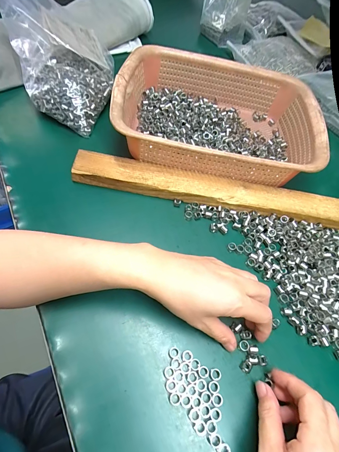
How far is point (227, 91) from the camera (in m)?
0.343
